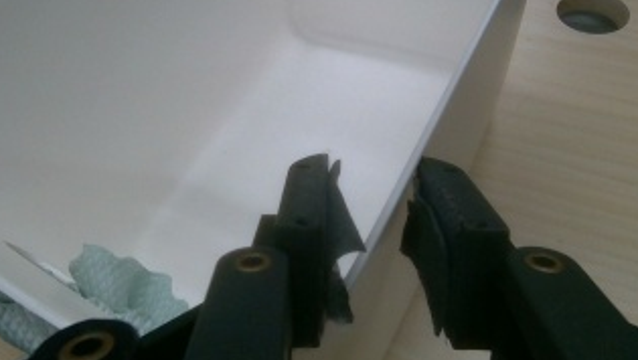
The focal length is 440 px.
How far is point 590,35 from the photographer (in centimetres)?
29.6

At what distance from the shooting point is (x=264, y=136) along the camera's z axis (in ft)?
0.954

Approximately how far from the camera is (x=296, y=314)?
78mm

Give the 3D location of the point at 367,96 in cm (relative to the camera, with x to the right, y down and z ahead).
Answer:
(3.3, -5.7, 29.5)

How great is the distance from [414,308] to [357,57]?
18.0 cm

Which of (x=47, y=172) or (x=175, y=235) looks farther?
(x=175, y=235)

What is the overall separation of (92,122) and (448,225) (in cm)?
21.8

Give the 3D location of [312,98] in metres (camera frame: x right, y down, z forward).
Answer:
(-0.004, -0.057, 0.302)

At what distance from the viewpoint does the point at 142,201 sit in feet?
0.874

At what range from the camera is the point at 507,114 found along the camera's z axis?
10.75 inches

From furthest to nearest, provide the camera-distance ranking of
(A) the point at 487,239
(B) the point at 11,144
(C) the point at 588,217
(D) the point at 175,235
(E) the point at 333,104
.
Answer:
(E) the point at 333,104
(D) the point at 175,235
(C) the point at 588,217
(B) the point at 11,144
(A) the point at 487,239

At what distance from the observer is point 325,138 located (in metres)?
0.283

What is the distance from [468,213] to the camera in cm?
7.7

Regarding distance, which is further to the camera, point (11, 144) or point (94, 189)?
point (94, 189)

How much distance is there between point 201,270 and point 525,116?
0.707ft

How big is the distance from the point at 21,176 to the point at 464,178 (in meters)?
0.215

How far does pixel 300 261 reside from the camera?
76 millimetres
